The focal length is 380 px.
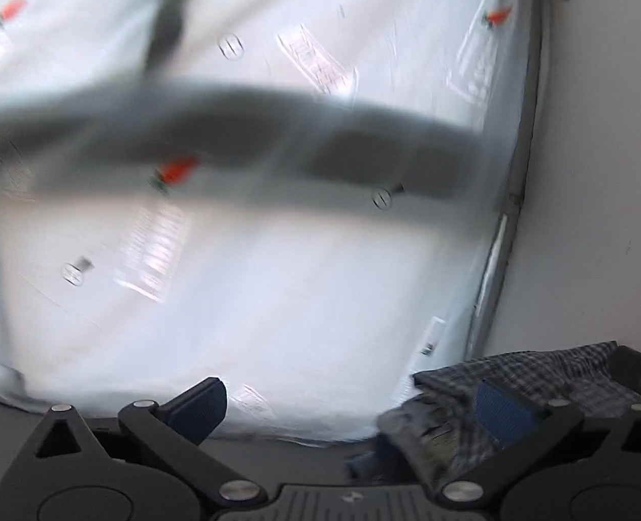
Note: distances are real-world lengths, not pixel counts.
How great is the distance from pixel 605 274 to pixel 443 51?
0.395 metres

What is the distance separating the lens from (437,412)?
1.110 feet

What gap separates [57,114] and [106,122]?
9.4 centimetres

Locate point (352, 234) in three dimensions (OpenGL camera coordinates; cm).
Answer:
(4.5, 3.7, -54.1)

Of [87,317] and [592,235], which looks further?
[87,317]

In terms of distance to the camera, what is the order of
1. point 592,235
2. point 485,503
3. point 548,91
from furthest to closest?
point 548,91
point 592,235
point 485,503

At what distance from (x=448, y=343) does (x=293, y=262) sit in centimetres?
29.5

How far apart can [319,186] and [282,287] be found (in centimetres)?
15.4

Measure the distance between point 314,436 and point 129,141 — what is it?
21.86 inches

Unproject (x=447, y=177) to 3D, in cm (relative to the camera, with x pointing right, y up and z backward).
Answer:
(18.7, 12.6, -53.6)

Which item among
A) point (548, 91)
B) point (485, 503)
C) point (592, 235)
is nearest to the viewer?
point (485, 503)

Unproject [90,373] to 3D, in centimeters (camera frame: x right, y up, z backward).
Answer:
(-39.9, -18.4, -54.1)

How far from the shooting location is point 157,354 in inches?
21.78

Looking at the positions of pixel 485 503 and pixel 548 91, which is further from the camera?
pixel 548 91

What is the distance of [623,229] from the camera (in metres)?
0.352

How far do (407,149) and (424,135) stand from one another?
0.034 meters

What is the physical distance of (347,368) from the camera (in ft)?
1.964

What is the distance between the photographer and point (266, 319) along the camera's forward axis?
0.561 meters

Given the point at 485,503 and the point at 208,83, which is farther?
the point at 208,83

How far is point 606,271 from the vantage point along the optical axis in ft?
1.231

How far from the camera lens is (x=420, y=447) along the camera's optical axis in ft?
1.098

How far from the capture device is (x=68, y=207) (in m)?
0.464

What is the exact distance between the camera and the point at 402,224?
545mm
